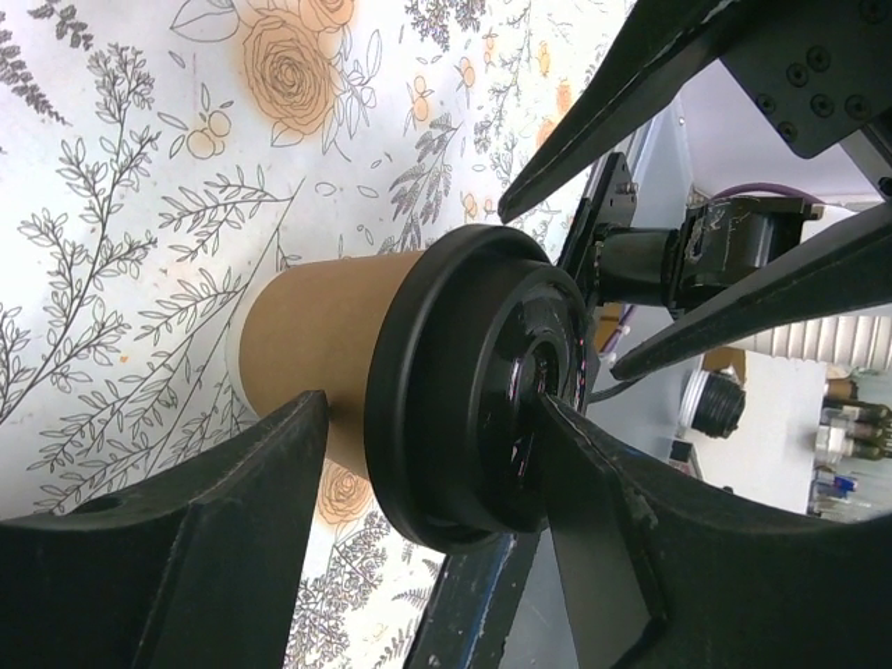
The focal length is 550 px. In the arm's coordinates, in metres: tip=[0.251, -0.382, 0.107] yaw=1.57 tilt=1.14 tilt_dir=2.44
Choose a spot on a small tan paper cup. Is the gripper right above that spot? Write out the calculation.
Small tan paper cup: pixel (314, 347)
Where the gripper would land: (430, 405)
Error right in the image ≈ -0.011 m
Error up in the image ≈ 0.014 m
Image right, in the arm's axes = (cos(yaw), sin(yaw)) = (cos(1.57), sin(1.57)) = (0.001, 1.000)
Image up, in the arm's axes = (-sin(yaw), cos(yaw)) = (-1.000, 0.001)
Move = error right · image right + error up · image up = -0.011 · (0.001, 1.000) + 0.014 · (-1.000, 0.001) = (-0.014, -0.011) m
New position = tip + move = (0.251, -0.382) + (-0.014, -0.011) = (0.237, -0.393) m
Length of the move = √((-0.014)² + (-0.011)²) = 0.018 m
Lined up (within 0.02 m)? 0.018 < 0.02, so yes
